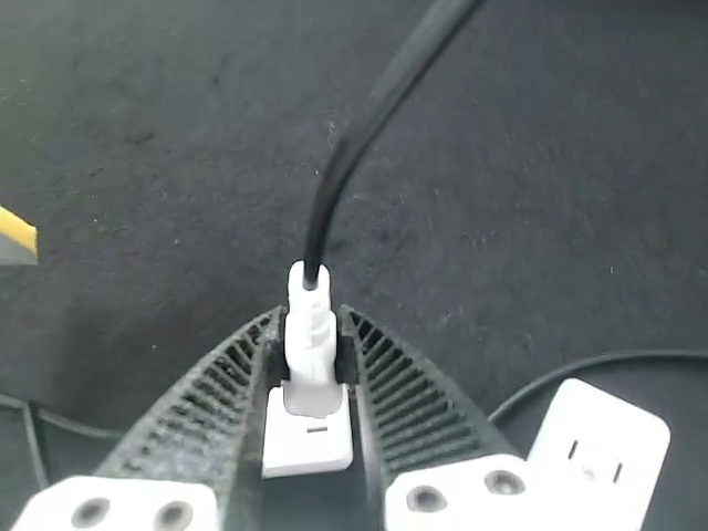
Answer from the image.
* **shallower of pixel (673, 159) and pixel (394, 96):** pixel (394, 96)
* **z offset pixel (82, 389) from pixel (561, 426):** 4.7cm
* **camera depth of the black cloth table near (531, 221):** 21.2cm
